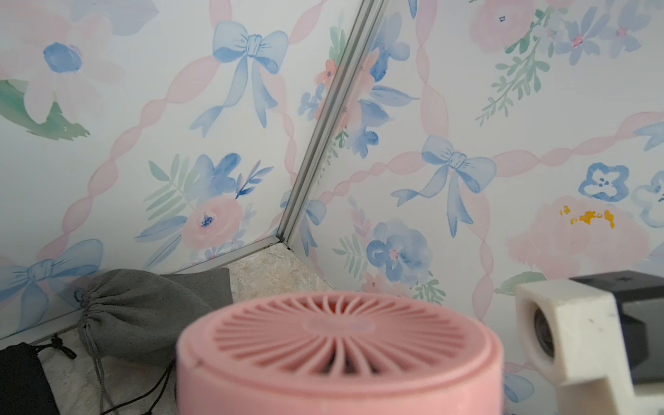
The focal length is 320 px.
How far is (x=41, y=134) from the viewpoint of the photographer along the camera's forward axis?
1.132ft

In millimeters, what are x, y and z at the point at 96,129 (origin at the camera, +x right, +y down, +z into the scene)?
(-275, -83, 383)

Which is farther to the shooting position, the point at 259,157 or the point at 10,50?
the point at 259,157

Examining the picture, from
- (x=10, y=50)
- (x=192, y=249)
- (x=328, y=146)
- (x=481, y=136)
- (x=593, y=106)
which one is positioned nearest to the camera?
(x=10, y=50)

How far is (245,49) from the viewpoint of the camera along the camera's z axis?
19.12 inches

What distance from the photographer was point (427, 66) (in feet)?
2.010

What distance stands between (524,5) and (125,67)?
570mm

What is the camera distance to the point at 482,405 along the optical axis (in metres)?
0.058

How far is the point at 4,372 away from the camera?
1.143ft

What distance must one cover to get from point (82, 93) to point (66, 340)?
0.305 meters

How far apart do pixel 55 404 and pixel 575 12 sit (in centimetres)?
83.3

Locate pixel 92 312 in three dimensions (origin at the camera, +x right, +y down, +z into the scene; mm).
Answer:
(-301, 125, 395)

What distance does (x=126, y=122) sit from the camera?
40.7 cm

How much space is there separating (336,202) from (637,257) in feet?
1.825

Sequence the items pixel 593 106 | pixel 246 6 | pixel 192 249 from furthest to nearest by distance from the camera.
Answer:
pixel 192 249 > pixel 593 106 > pixel 246 6

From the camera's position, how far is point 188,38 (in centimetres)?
41.4

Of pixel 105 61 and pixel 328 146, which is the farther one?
pixel 328 146

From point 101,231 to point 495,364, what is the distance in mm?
528

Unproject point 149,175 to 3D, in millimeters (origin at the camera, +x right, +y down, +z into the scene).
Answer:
(-263, -41, 468)

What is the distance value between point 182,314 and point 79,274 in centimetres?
16.4

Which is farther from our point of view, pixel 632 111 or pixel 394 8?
pixel 394 8

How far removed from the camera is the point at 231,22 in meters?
0.449

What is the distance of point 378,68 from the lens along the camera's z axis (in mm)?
666
